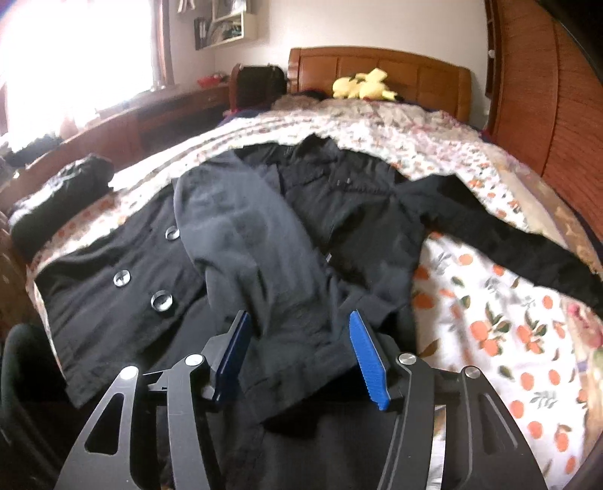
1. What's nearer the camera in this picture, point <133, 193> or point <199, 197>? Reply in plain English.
Closer: point <199, 197>
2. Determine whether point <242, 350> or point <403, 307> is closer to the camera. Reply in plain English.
Looks like point <242, 350>.
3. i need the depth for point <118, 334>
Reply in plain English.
152 millimetres or so.
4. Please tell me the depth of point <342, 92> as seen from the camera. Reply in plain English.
It's 1327 millimetres away.
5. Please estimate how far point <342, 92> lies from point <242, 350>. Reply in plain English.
1751 millimetres
